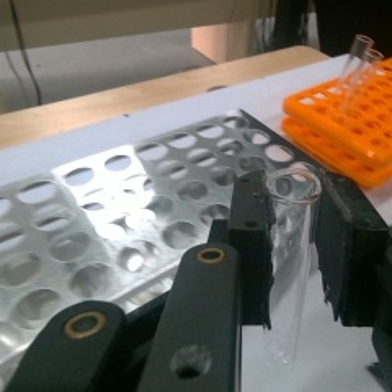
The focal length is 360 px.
Input: What distance separates point 62,249 from the camera?
A) 387 mm B) 182 mm
Output: B) 182 mm
Input: Tell me which of point 179,229 and point 265,234 sits nearer to the lens.
A) point 179,229 B) point 265,234
Output: B) point 265,234
Input: Along the viewing direction, how far away is point 12,283?
A) 260 mm B) 169 mm
Output: B) 169 mm
Input: How far is point 35,302 located from point 179,229?
A) 303 mm B) 146 mm C) 71 mm
Output: C) 71 mm
Input: Tell me how far into the scene point 359,259 sits, measured from the camera.
A) 114 mm B) 74 mm C) 49 mm
Output: B) 74 mm
Input: Taking 330 mm as the threshold, is point 35,302 beyond it from the camera?
A) Yes B) No
Output: B) No
